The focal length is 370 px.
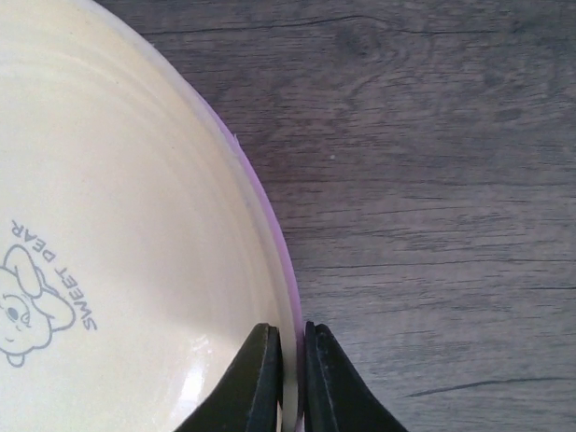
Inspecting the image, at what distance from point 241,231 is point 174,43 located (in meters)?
0.090

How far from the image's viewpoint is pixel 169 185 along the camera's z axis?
10.4cm

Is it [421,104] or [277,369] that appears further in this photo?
[421,104]

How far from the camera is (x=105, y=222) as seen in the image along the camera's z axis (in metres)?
0.112

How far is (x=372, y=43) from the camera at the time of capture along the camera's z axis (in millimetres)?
145

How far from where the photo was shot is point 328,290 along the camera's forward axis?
0.155 meters

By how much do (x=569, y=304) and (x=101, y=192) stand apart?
0.631 feet

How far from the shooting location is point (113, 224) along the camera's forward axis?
0.365 feet

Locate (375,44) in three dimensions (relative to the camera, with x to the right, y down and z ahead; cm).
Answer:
(3.5, -6.9, 14.5)

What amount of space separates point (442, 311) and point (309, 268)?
0.201 ft

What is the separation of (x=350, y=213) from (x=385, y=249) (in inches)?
0.85

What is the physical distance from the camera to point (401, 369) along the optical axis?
15.9 cm

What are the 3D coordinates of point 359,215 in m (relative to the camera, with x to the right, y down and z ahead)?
(0.030, 0.000, 0.152)

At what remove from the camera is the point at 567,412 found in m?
0.164

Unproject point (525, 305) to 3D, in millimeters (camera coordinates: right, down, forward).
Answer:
(103, 39, 158)

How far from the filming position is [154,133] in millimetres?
99

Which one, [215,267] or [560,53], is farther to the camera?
[560,53]

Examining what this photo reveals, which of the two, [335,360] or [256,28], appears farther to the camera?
[256,28]

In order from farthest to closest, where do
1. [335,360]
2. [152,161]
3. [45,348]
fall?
[45,348] > [152,161] > [335,360]

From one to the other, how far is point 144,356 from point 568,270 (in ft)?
0.573

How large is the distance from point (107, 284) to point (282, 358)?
0.066m

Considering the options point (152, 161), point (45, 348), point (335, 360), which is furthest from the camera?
point (45, 348)

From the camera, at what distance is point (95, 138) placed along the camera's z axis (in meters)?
0.105
